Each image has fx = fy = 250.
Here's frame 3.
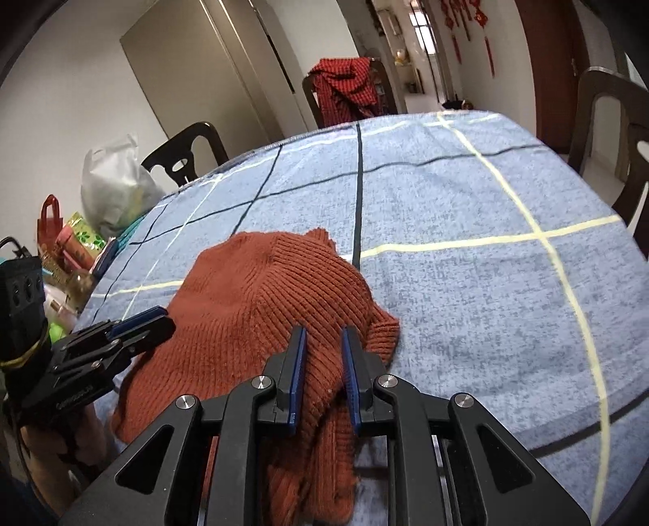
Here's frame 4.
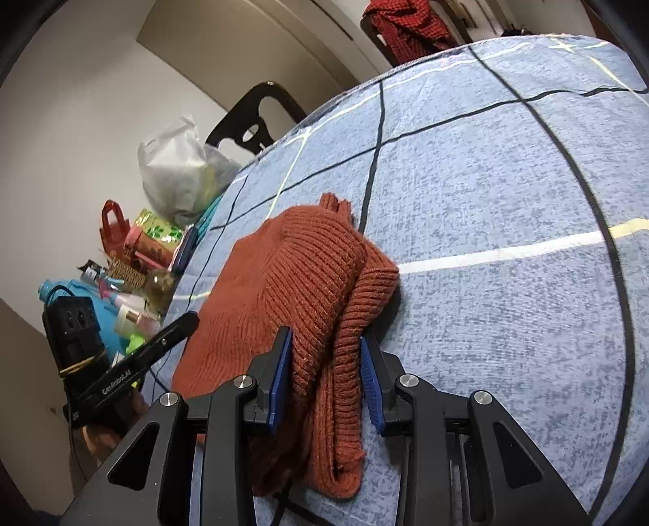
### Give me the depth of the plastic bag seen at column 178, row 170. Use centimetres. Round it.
about 66 centimetres

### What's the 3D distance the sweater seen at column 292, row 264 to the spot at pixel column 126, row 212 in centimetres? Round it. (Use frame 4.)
about 90 centimetres

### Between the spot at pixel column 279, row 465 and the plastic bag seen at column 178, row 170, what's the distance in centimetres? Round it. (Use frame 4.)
about 84 centimetres

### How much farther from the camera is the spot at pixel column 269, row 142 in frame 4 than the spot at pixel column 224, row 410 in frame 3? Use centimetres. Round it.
68 centimetres

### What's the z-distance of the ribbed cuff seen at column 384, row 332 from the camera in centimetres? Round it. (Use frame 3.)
about 13 centimetres

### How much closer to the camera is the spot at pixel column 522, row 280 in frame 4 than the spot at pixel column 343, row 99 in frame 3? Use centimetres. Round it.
82 centimetres

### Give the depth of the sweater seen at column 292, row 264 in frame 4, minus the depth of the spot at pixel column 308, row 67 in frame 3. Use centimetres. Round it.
-121 centimetres

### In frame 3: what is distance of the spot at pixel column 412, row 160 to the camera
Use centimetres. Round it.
about 28 centimetres

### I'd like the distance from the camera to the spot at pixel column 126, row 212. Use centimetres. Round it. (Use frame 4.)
about 68 centimetres

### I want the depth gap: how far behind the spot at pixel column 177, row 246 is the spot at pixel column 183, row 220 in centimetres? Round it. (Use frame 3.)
about 8 centimetres

